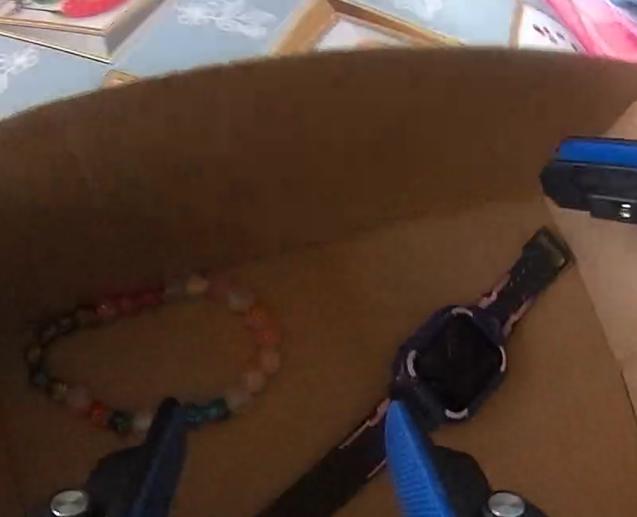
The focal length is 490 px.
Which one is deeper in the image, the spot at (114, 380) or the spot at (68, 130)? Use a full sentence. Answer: Of the spot at (68, 130) and the spot at (114, 380), the one sitting further away is the spot at (114, 380).
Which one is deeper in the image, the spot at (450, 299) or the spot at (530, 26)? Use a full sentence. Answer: Of the spot at (530, 26) and the spot at (450, 299), the one sitting further away is the spot at (530, 26).
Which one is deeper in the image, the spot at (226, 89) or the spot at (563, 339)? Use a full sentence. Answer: Of the spot at (563, 339) and the spot at (226, 89), the one sitting further away is the spot at (563, 339).
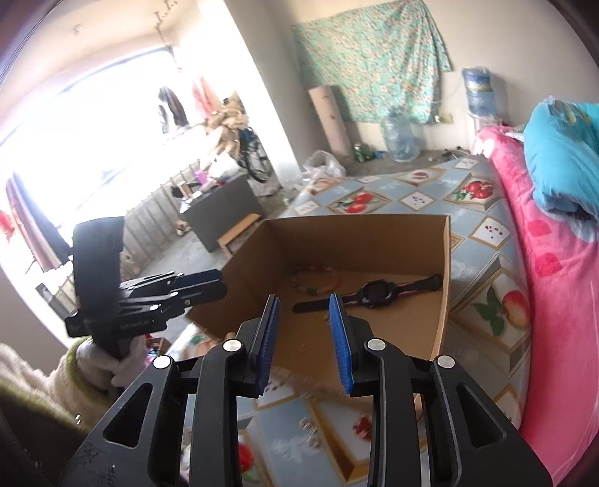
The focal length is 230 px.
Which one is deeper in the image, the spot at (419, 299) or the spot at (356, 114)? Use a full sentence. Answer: Of the spot at (356, 114) and the spot at (419, 299), the one sitting further away is the spot at (356, 114).
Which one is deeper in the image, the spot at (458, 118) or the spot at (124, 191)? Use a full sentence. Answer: Of the spot at (124, 191) and the spot at (458, 118), the one sitting further away is the spot at (124, 191).
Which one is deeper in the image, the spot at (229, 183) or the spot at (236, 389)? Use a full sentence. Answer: Of the spot at (236, 389) and the spot at (229, 183), the one sitting further away is the spot at (229, 183).
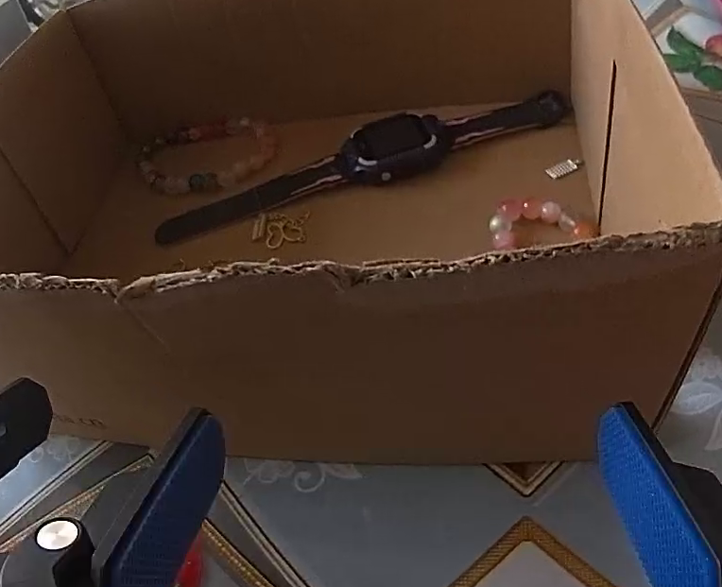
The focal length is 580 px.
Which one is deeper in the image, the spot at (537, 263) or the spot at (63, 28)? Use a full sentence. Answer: Of the spot at (63, 28) and the spot at (537, 263), the one sitting further away is the spot at (63, 28).
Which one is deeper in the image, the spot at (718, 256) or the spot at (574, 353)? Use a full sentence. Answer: Of the spot at (574, 353) and the spot at (718, 256), the one sitting further away is the spot at (574, 353).
